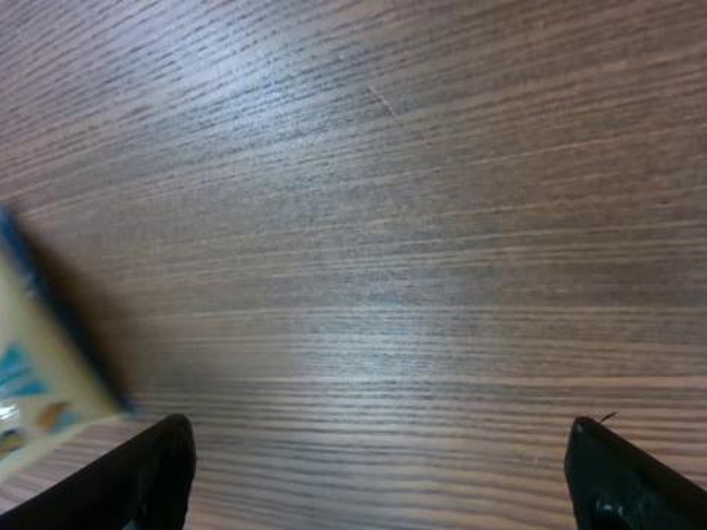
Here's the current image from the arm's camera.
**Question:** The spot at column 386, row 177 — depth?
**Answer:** The depth is 6.1 inches.

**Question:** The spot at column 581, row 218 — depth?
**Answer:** The depth is 5.3 inches.

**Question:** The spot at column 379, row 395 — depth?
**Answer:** The depth is 7.7 inches.

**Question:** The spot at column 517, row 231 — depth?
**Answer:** The depth is 5.7 inches.

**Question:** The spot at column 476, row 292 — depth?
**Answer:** The depth is 6.2 inches.

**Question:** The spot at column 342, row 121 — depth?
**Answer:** The depth is 6.1 inches.

